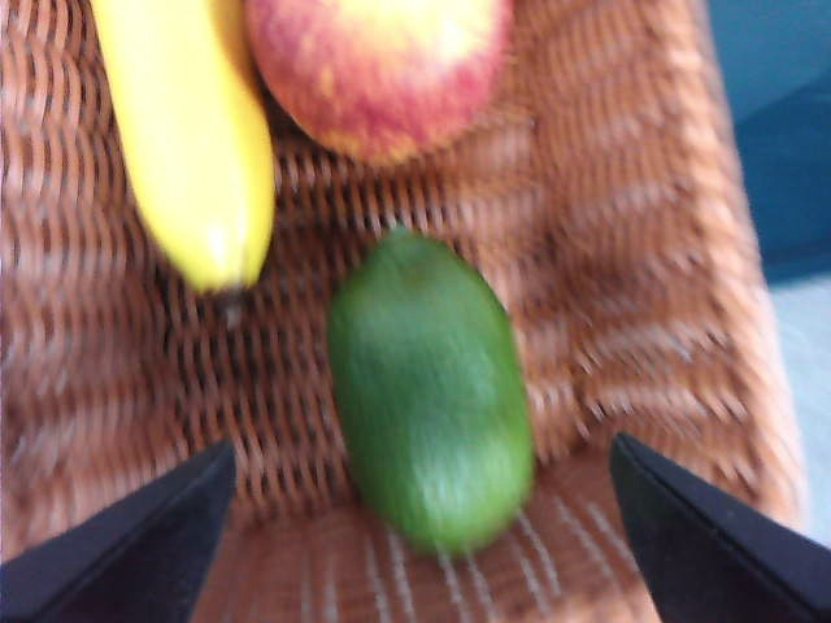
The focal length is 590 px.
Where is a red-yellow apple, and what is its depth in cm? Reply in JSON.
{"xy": [378, 66], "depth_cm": 14.0}
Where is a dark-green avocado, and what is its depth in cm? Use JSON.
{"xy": [429, 391], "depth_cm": 14.3}
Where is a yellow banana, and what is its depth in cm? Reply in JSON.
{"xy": [183, 130], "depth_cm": 15.3}
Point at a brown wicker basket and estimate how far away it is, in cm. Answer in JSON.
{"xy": [623, 260], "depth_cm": 17.8}
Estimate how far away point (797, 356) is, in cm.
22.0
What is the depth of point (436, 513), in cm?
14.6
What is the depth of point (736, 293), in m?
0.151
